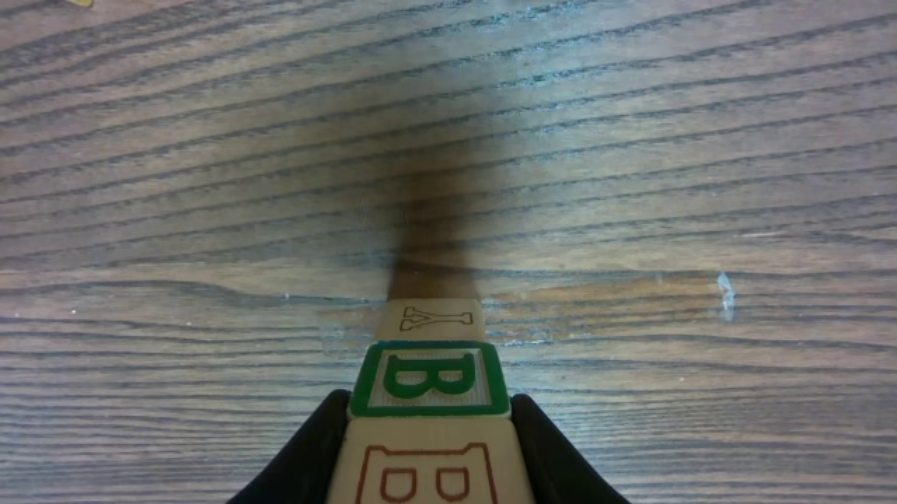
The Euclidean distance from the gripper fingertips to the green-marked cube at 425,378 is 10 mm.
